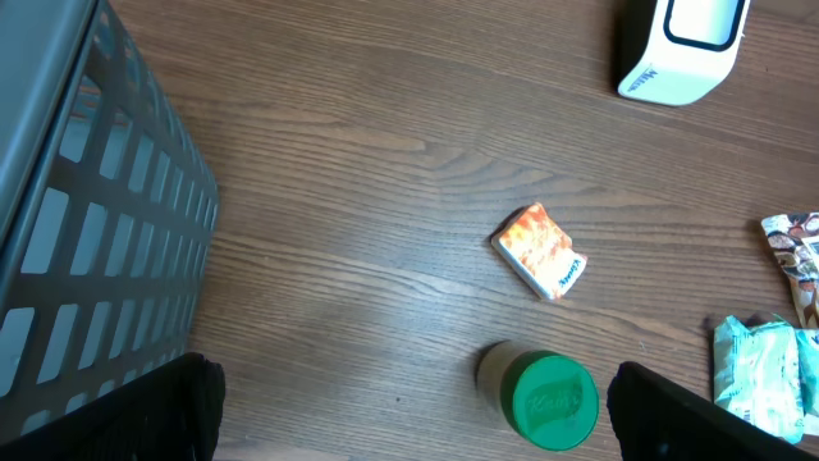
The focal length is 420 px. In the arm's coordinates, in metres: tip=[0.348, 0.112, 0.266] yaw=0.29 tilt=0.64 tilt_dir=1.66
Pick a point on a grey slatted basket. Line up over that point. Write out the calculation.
Grey slatted basket: at (77, 219)
Where the gripper would land: (362, 321)
Error right in the image ≈ -0.105 m
Error up in the image ≈ 0.043 m
Image right, in the arm's axes = (cos(yaw), sin(yaw)) = (cos(0.29), sin(0.29)) = (0.958, 0.286)
Image up, in the arm's axes = (-sin(yaw), cos(yaw)) = (-0.286, 0.958)
Move = error right · image right + error up · image up = -0.105 · (0.958, 0.286) + 0.043 · (-0.286, 0.958) = (-0.113, 0.011) m
Goal = tip + move = (0.348, 0.112) + (-0.113, 0.011) = (0.235, 0.123) m
Length of the move = √((-0.113)² + 0.011²) = 0.114 m
Already lined up (within 0.02 m)? 0.114 ≥ 0.02, so no
